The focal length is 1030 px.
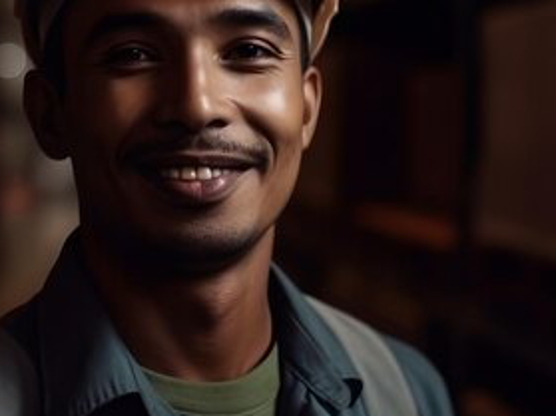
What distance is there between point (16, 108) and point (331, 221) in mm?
9151

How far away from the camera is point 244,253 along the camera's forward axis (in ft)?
5.15

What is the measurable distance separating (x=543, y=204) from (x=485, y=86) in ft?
1.85

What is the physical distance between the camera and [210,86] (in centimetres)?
149

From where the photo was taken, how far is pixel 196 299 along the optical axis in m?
1.57

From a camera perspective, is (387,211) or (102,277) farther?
(387,211)

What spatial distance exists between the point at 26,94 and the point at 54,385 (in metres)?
0.49

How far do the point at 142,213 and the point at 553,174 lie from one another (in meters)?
1.73

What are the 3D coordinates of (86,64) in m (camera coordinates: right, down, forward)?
(-0.29, -0.22, 1.52)

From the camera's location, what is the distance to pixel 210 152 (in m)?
1.48

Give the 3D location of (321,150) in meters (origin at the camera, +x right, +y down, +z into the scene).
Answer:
(0.21, -0.28, 5.00)

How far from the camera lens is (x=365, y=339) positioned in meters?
1.86

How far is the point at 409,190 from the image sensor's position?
4.74 metres

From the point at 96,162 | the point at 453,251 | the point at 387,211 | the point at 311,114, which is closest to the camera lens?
the point at 96,162

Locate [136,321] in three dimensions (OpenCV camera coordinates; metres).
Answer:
(-0.22, 0.18, 1.59)

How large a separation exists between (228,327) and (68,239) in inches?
11.4

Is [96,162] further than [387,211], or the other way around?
[387,211]

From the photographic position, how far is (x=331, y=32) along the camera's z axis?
5.92 metres

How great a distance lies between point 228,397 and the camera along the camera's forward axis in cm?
161

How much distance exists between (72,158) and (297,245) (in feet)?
14.1

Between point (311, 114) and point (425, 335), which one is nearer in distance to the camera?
point (311, 114)

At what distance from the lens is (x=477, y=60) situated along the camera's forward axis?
361cm

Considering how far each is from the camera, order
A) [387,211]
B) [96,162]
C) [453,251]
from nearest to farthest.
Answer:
[96,162], [453,251], [387,211]
